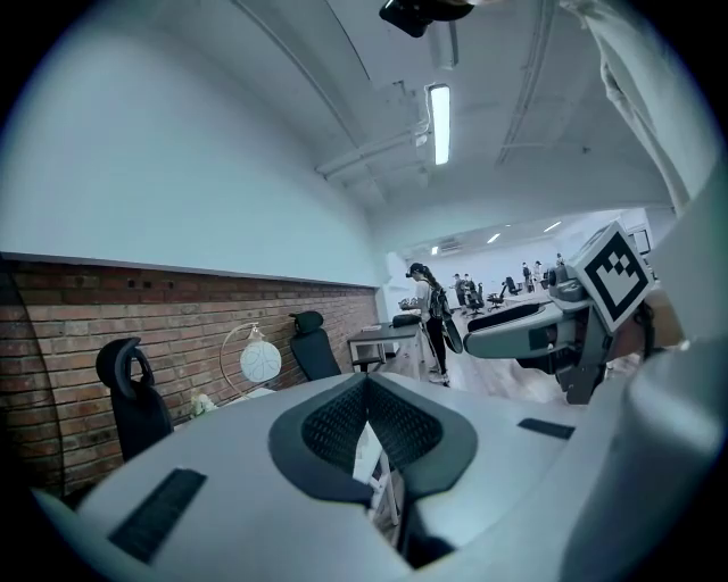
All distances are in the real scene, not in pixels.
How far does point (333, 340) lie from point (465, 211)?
3.07 metres

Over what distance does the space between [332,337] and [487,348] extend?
1.71m

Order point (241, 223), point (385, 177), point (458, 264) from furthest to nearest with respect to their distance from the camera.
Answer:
point (458, 264) > point (385, 177) > point (241, 223)

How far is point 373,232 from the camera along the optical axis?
10.825 feet

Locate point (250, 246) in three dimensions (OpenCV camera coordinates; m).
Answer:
(-0.666, -0.265, 0.892)

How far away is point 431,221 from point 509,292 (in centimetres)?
427.4

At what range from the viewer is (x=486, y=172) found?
2471mm

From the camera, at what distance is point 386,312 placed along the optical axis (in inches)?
125.09

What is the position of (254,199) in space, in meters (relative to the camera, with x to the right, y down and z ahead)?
(-0.715, -0.598, 0.935)

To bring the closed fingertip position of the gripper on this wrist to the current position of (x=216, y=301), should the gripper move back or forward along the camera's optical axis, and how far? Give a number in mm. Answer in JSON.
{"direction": "forward", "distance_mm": 657}

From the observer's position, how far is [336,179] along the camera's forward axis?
7.202 feet

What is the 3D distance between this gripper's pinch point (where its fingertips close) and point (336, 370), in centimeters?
134.0

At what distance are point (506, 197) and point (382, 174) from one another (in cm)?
234.0

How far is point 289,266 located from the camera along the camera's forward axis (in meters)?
1.18

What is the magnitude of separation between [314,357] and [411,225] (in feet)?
9.37

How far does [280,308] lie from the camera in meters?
1.19

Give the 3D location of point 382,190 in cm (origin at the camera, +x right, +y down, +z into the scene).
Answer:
(34.8, -187.6, 293.0)

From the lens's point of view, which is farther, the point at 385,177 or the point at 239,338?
the point at 385,177

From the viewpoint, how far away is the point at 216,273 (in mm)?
713

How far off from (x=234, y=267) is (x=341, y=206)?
1821 millimetres

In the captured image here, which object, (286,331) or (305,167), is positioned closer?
(286,331)

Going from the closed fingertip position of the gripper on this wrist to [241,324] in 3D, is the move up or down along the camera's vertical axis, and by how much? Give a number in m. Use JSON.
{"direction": "down", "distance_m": 0.146}

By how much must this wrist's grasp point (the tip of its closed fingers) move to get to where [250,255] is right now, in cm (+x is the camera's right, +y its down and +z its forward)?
(-66.5, -26.2, 77.6)

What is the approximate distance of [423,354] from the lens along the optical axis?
2.96 meters

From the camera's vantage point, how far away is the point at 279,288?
121.3 centimetres

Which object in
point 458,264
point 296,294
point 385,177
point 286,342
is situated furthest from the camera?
point 458,264

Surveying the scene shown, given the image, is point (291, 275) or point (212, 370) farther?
point (291, 275)
